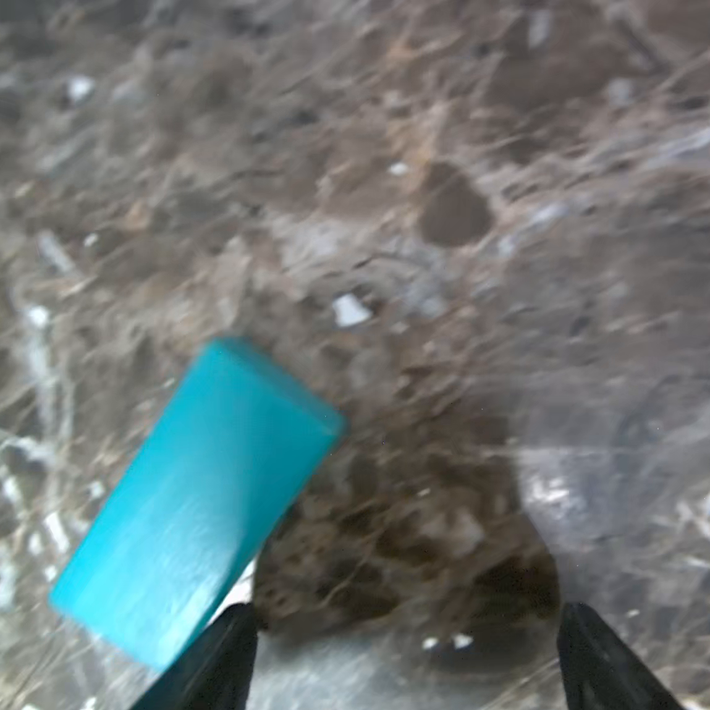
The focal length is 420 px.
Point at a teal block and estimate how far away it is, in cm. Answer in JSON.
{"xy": [240, 441], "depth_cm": 8.0}
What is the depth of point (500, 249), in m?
0.091
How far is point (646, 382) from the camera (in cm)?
9.5
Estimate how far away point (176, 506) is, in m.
0.081
